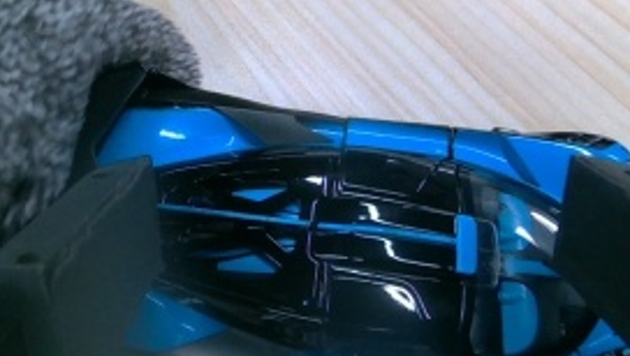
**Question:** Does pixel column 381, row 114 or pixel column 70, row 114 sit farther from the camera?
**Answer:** Pixel column 381, row 114

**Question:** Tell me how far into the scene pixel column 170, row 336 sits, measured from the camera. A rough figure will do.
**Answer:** About 9 cm

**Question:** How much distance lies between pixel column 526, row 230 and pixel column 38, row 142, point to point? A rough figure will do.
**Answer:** About 9 cm

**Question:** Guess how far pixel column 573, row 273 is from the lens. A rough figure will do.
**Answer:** About 9 cm

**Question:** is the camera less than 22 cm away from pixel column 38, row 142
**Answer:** Yep

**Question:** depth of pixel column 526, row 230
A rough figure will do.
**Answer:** About 10 cm

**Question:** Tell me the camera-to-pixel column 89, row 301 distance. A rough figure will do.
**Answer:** About 6 cm

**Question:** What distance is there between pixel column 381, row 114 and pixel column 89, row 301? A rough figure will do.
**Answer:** About 10 cm

